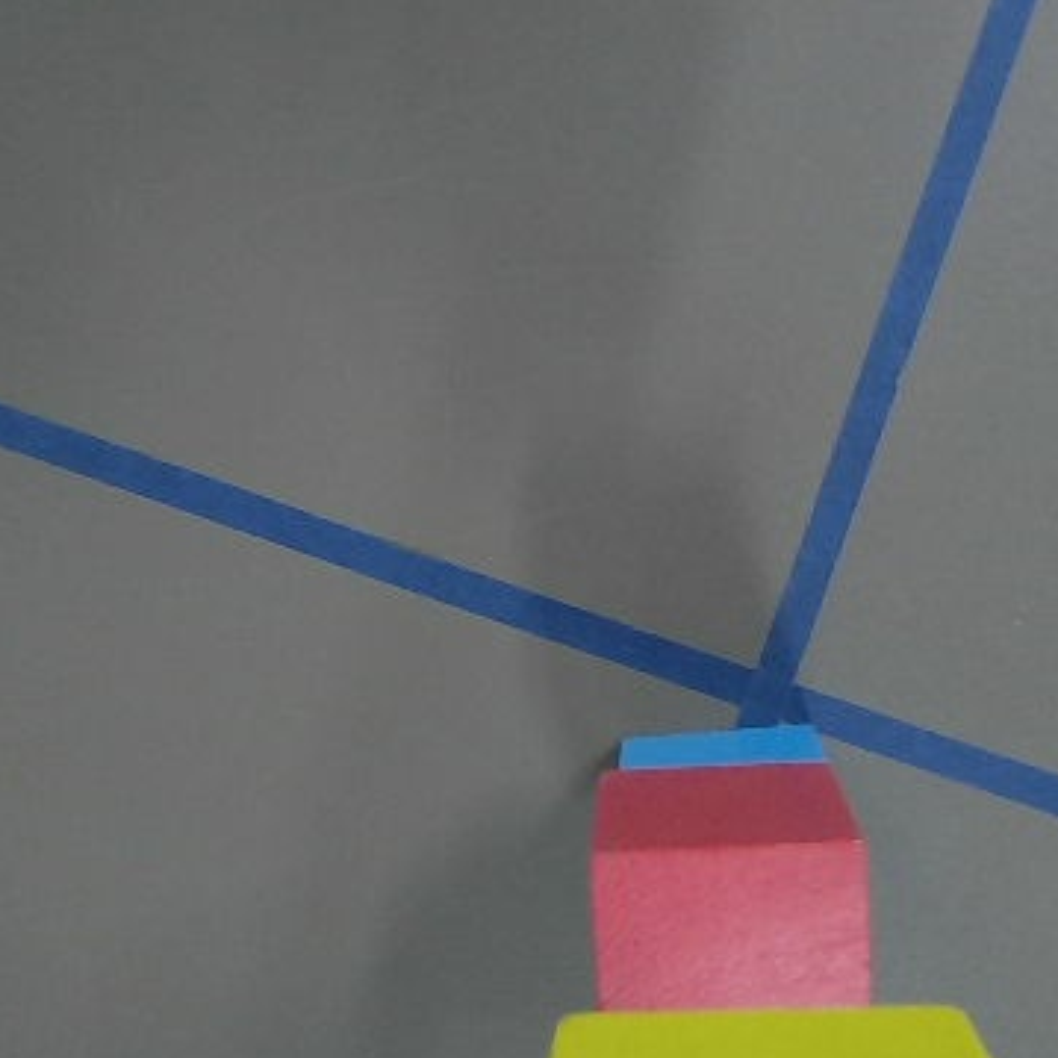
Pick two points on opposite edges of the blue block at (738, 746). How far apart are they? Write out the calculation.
Actual size ~ 4.8 cm
Edge pixels: (619, 752), (819, 742)
Size in pixels = sqrt((819 - 619)**2 + (752 - 742)**2) = 200 px
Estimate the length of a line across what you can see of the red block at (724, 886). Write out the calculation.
Actual size ~ 4.8 cm
Edge pixels: (593, 890), (864, 883)
Size in pixels = sqrt((864 - 593)**2 + (890 - 883)**2) = 271 px
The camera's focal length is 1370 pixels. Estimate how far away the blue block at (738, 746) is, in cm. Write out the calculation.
Distance from the camera = focal length * actual size / size in pixels = 1370 * 4.8 / 200 = 32.9 cm
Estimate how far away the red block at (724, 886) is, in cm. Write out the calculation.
Distance from the camera = focal length * actual size / size in pixels = 1370 * 4.8 / 271 = 24.3 cm
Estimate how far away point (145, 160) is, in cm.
32.2
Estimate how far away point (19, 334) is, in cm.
32.7
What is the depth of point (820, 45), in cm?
31.9
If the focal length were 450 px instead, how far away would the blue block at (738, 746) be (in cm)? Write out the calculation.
Distance from the camera = focal length * actual size / size in pixels = 450 * 4.8 / 200 = 10.8 cm
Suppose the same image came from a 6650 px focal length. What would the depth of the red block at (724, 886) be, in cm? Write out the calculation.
Distance from the camera = focal length * actual size / size in pixels = 6650 * 4.8 / 271 = 117.8 cm
